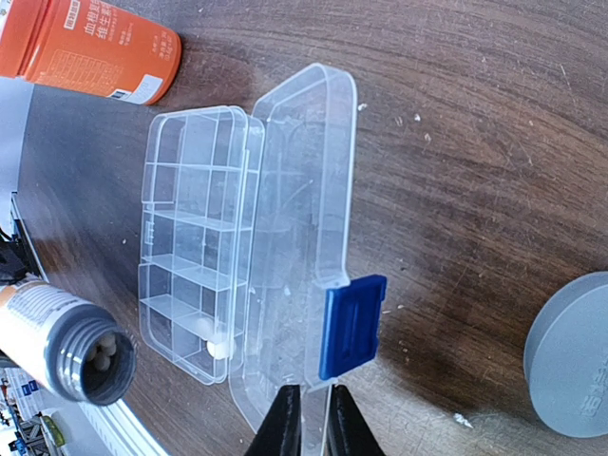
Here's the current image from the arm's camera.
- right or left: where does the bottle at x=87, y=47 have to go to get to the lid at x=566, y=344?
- Right
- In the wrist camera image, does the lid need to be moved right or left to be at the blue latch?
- Left
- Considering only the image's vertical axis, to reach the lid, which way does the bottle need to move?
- Down
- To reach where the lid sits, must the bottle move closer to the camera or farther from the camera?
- Closer
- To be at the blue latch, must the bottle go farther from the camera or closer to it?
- Closer
